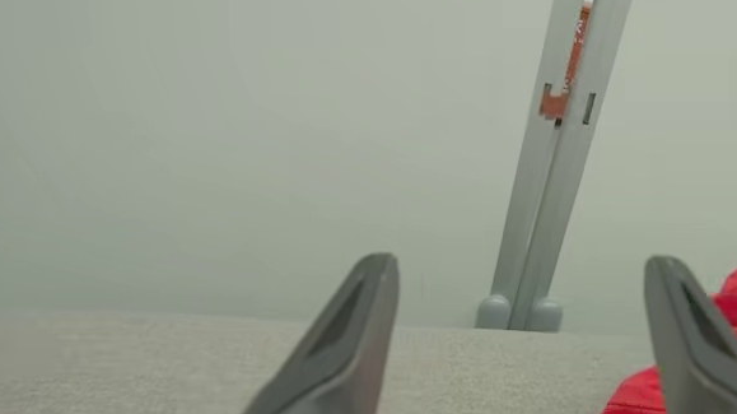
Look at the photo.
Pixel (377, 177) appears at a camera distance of 687 mm.
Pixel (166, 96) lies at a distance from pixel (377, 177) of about 217 mm.
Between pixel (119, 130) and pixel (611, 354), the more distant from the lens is pixel (119, 130).
